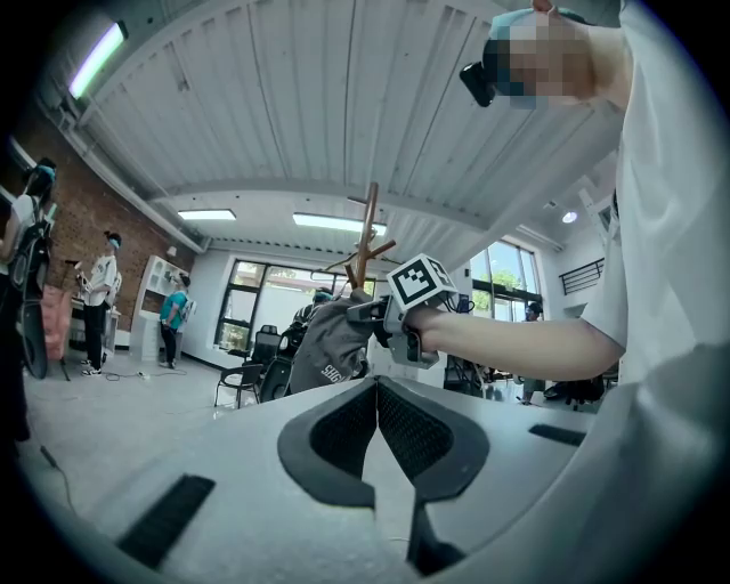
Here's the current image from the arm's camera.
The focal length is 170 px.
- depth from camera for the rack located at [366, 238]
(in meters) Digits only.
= 0.494
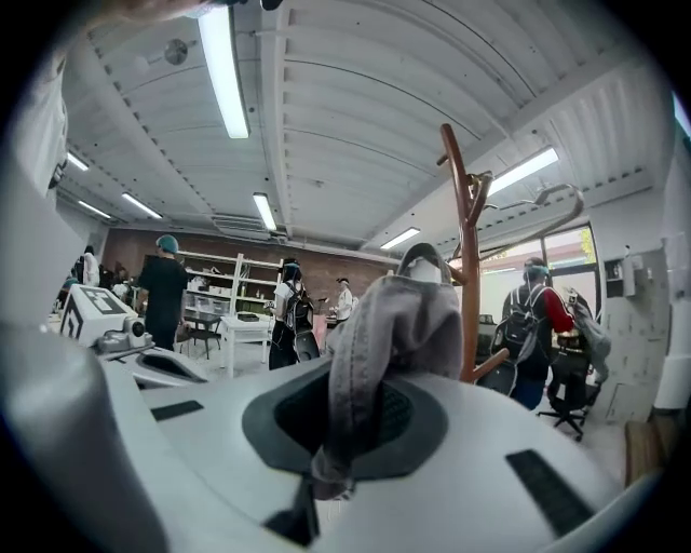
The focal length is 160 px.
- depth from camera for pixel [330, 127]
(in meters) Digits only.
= 1.342
